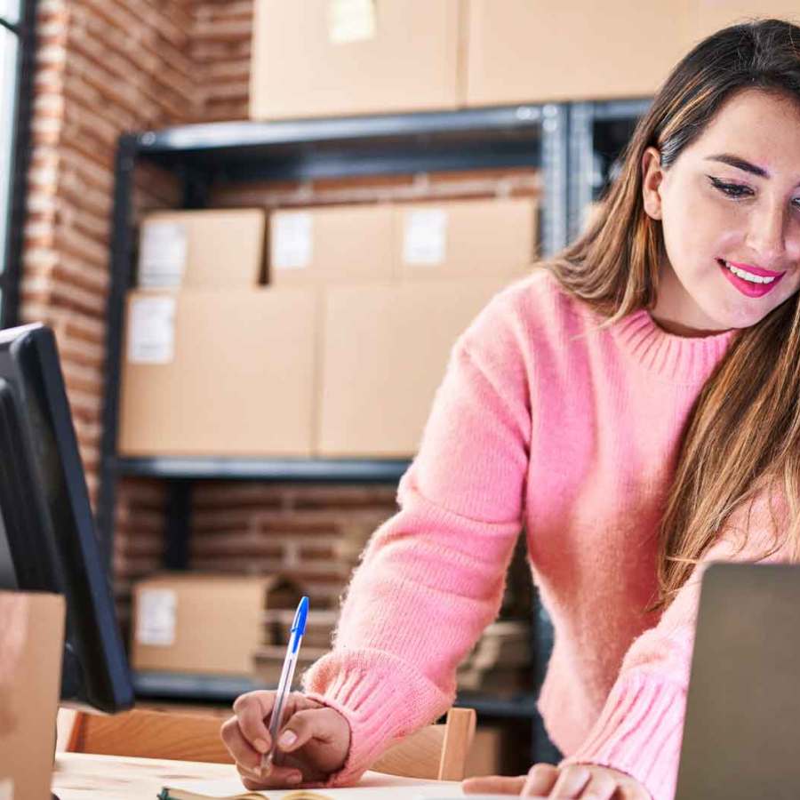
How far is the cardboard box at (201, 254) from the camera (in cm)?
293.6
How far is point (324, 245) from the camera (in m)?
2.85
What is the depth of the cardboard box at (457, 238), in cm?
275.6
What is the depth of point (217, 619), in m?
2.84
